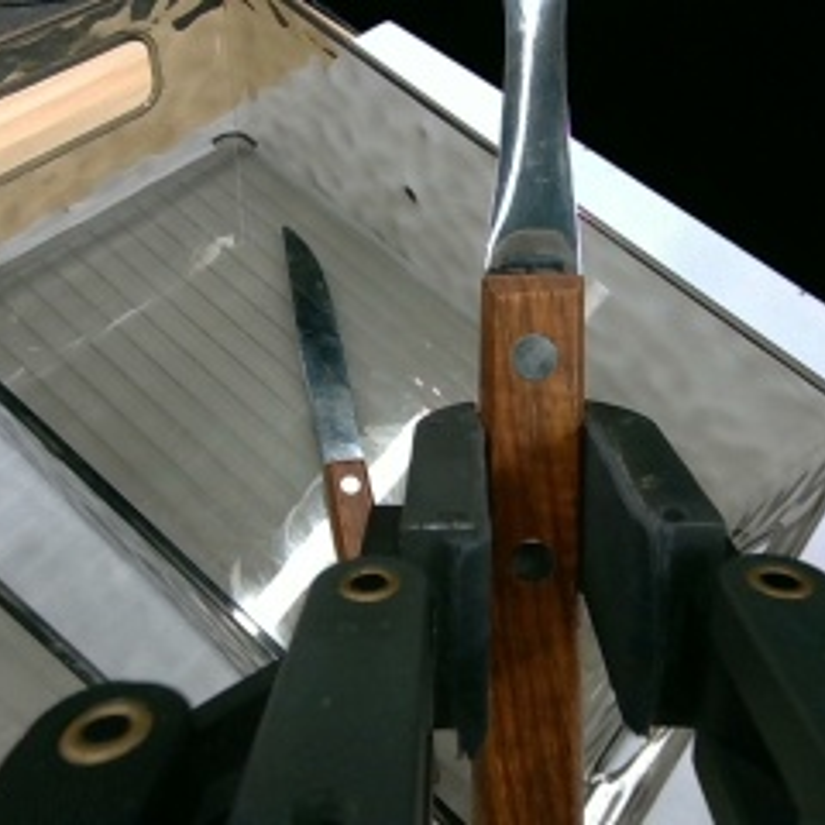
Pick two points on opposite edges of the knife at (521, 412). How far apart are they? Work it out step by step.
Actual size: about 1.2 cm
Edge pixels: (479, 412), (582, 412)
Apparent size = 582 - 479 = 103 px
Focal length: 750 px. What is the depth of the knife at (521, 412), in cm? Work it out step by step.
Depth = focal length * actual size / apparent size = 750 * 1.2 / 103 = 8.7 cm
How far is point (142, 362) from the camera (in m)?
0.257
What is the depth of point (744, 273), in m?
0.340
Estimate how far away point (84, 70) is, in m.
0.248
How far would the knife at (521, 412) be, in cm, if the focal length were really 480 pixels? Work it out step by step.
Depth = focal length * actual size / apparent size = 480 * 1.2 / 103 = 5.6 cm
